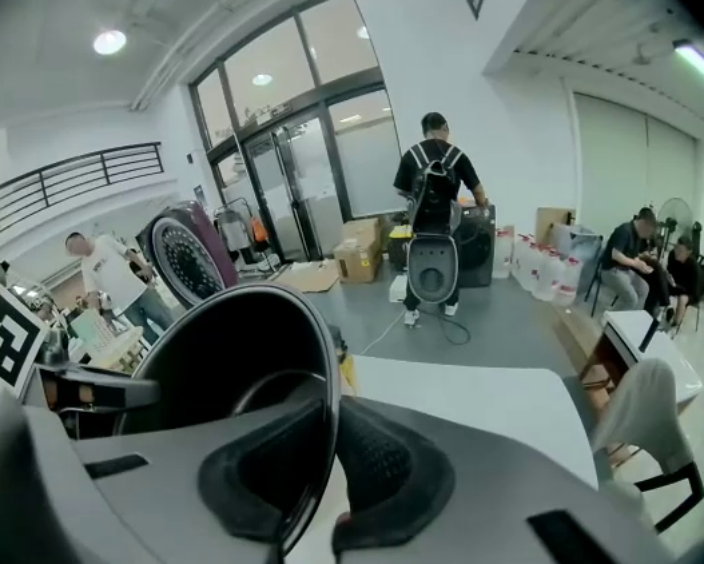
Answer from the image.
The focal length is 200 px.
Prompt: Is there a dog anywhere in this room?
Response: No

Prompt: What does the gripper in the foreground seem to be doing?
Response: Holding a dark, round container

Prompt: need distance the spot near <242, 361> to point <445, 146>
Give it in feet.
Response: About 5.0 feet.

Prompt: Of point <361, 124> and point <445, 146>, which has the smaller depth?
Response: Point <445, 146> is closer to the camera.

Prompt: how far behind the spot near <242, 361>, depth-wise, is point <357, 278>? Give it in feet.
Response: 7.9 feet behind.

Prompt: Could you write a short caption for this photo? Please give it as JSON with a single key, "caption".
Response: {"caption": "A gripper holds a dark round container in a busy room with people in the background"}

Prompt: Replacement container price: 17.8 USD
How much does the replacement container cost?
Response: 17.8 USD

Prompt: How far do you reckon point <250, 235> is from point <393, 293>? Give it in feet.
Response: Looks like 9.6 feet.

